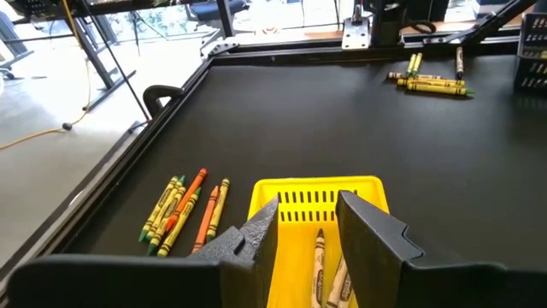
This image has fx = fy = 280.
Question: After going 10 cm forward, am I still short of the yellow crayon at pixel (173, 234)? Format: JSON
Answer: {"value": true}

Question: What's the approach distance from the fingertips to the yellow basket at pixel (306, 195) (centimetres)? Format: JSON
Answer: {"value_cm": 13.6}

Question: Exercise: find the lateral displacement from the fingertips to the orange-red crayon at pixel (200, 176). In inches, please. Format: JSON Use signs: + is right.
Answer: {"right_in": -4.2}

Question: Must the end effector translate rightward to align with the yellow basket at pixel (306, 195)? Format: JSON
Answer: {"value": true}

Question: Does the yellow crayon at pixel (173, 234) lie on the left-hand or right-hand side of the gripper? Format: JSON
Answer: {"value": "left"}

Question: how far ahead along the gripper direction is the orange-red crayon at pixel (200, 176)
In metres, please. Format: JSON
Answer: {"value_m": 0.224}

